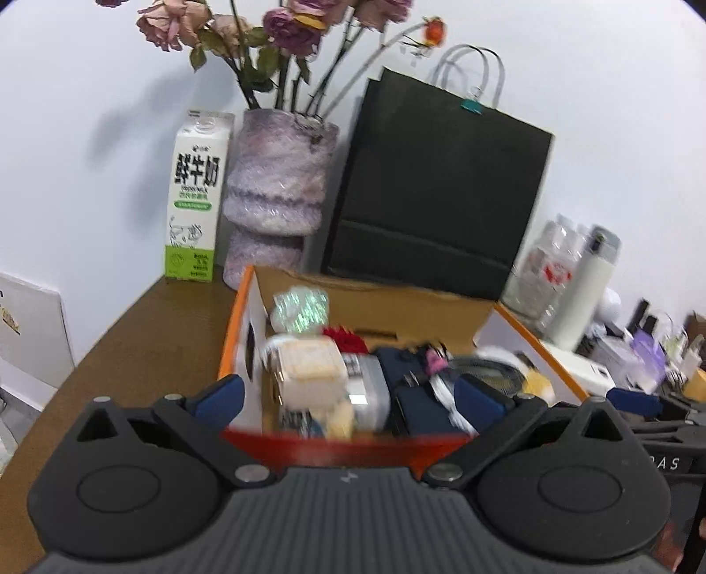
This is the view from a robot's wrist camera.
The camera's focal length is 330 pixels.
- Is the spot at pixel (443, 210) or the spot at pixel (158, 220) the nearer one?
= spot at pixel (443, 210)
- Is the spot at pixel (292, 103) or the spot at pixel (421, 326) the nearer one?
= spot at pixel (292, 103)
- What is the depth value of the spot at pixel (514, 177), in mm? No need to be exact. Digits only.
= 377
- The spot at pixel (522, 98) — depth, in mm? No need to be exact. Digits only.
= 425
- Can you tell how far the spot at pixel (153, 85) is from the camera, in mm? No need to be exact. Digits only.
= 389
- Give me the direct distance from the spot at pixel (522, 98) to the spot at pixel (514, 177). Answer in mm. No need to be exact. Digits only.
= 196
